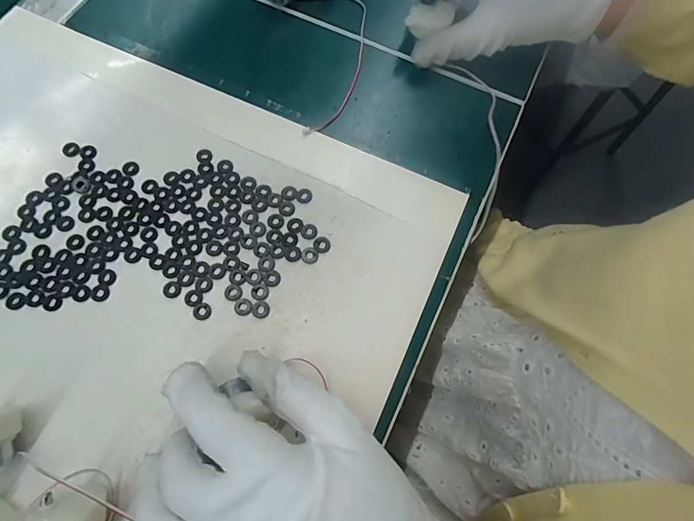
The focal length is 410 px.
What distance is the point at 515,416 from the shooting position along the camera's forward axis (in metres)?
0.273

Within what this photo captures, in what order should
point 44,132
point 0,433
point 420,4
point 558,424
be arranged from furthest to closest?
point 420,4
point 44,132
point 558,424
point 0,433

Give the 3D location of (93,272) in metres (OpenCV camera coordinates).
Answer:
(-0.156, 0.007, 0.243)

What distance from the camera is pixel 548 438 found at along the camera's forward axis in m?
0.242

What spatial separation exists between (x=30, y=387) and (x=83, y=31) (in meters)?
0.268

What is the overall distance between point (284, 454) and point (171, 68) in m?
0.285

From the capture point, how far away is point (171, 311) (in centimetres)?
24.0

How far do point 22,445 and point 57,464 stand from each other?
0.021m

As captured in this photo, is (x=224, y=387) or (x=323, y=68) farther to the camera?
(x=323, y=68)

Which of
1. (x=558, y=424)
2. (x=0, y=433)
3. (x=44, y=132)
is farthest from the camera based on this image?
(x=44, y=132)

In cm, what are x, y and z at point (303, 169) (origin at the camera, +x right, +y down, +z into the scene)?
(-3.0, -6.3, 28.1)

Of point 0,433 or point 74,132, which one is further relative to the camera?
point 74,132

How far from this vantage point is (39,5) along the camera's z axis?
314 millimetres

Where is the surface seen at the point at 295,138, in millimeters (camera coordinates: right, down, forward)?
(-37, -87, 290)

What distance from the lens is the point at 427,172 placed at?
0.949 ft

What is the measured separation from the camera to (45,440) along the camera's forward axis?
8.17 inches

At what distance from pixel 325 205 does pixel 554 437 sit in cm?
19.6

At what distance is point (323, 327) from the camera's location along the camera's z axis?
24.2 cm

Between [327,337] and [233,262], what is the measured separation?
0.248ft

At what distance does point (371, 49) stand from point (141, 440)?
0.318m

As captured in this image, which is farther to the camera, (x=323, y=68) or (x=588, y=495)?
(x=323, y=68)

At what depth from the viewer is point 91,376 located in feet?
0.730

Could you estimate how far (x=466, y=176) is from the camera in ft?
0.948
